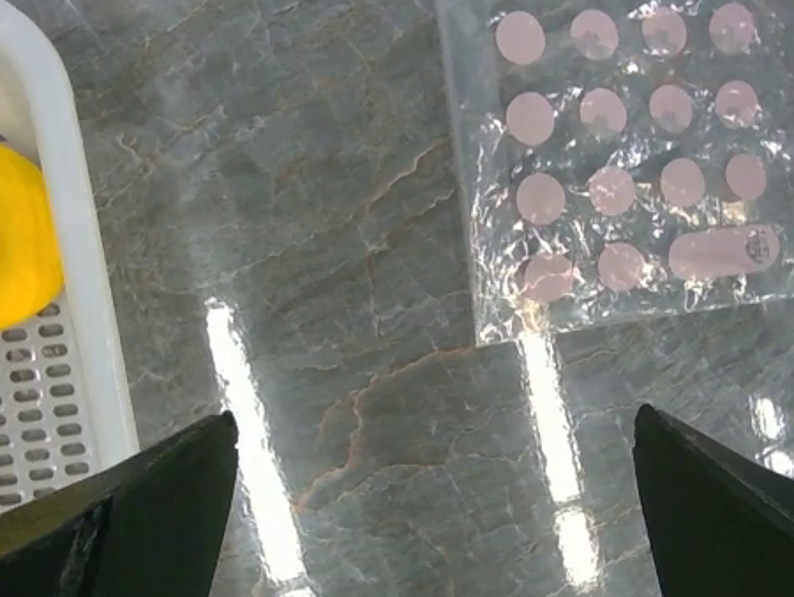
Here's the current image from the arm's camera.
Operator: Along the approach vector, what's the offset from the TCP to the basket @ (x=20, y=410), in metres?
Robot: 0.099
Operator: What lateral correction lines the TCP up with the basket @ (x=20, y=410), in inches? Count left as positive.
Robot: 7.6
